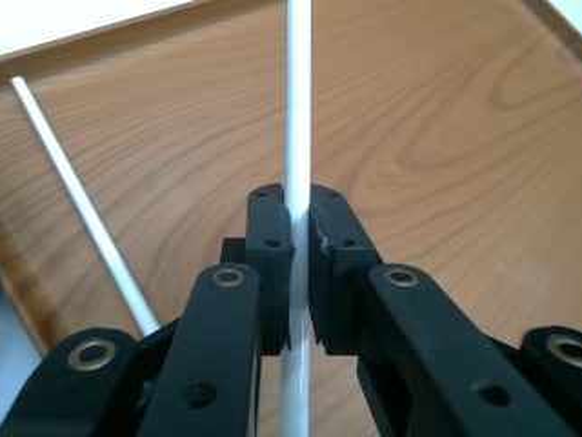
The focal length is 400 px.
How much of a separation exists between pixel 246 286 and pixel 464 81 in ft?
0.754

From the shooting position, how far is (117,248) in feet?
0.469

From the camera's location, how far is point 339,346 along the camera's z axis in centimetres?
8.6

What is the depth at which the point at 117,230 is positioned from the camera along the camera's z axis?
146 millimetres

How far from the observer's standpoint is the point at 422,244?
18.9 centimetres

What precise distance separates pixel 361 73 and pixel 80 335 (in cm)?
20.0

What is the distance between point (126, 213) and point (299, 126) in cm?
8.3

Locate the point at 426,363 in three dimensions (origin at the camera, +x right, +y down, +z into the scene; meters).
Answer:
(0.019, 0.020, 0.056)

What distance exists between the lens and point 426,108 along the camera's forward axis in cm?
22.6

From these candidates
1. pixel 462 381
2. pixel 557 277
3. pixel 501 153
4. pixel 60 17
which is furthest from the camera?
pixel 501 153

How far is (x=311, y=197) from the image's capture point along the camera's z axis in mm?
109

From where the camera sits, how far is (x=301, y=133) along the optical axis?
10.3cm

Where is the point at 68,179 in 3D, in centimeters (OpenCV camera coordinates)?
(-8.5, -1.5, 14.5)

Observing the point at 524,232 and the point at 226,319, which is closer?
the point at 226,319

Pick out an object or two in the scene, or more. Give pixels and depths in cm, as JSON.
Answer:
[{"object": "stick", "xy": [299, 99], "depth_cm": 10.3}]

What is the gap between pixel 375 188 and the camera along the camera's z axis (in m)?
0.192

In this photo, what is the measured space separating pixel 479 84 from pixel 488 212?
0.293 feet

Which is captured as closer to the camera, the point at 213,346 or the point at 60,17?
the point at 213,346
